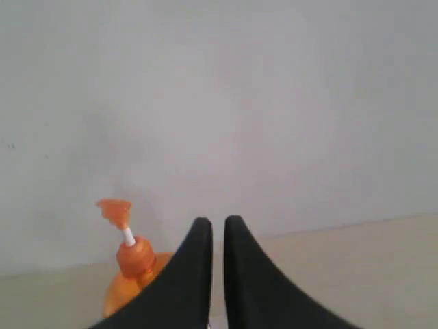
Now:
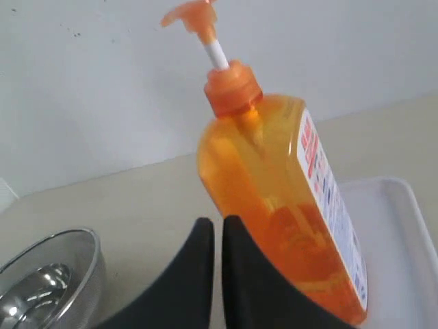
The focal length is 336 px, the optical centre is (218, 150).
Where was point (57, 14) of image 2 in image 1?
out of view
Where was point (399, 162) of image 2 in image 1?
hidden
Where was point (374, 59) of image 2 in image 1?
[263, 212]
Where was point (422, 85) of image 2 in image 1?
[296, 234]
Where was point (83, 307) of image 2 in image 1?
out of view
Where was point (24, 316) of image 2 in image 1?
out of view
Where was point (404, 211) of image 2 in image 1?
out of view
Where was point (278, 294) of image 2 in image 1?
on the gripper
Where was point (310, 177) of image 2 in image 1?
out of view
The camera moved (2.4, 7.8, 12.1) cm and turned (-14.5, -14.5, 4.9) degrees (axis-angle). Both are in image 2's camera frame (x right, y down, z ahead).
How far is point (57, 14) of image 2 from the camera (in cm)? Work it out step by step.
Match in image 1: out of view, so can't triangulate
Estimated depth: about 62.4 cm
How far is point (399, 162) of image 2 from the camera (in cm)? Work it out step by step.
Match in image 1: hidden, so can't triangulate
Estimated depth: about 42.9 cm
